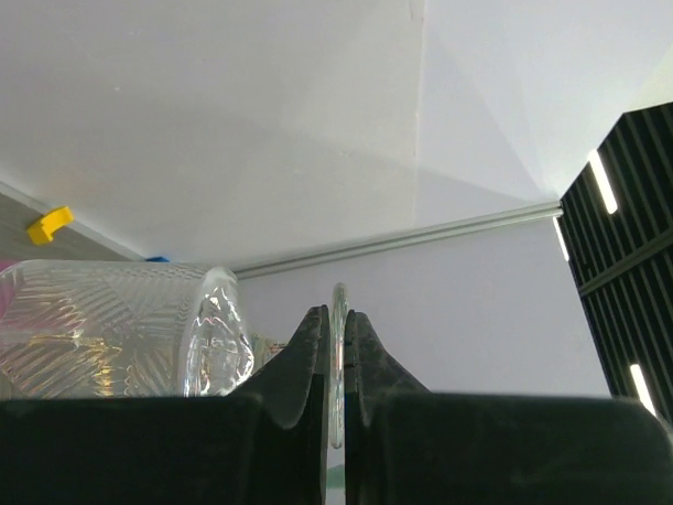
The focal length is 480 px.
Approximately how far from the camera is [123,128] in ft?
1.985

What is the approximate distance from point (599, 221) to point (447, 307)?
250.9 centimetres

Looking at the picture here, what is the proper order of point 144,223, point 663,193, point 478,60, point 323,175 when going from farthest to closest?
point 663,193 → point 144,223 → point 323,175 → point 478,60

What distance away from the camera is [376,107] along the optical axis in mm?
659

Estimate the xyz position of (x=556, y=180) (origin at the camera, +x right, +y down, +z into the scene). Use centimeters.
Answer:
(47.7, -15.6, 102.0)

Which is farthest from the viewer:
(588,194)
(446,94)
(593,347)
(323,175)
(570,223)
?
(570,223)

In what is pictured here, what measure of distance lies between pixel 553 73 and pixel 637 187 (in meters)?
2.443

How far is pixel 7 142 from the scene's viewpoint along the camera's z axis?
1.930ft

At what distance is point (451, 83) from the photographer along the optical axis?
63.5cm

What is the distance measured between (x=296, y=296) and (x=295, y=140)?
0.556m

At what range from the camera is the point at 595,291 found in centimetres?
334.1

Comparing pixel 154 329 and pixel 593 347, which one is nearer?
pixel 154 329

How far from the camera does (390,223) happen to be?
1097 millimetres

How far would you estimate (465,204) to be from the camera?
1.058 metres

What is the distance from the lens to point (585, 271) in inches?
133.78

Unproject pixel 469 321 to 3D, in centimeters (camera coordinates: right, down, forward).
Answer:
(31.2, 16.1, 111.0)

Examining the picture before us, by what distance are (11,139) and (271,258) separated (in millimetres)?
666

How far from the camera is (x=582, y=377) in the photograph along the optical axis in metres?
1.041

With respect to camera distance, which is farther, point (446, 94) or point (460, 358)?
point (460, 358)

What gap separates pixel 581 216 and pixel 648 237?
2.467 feet

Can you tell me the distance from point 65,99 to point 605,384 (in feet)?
3.684

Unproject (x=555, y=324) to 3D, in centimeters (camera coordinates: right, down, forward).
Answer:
(50.3, 16.5, 108.0)

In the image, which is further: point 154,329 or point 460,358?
point 460,358
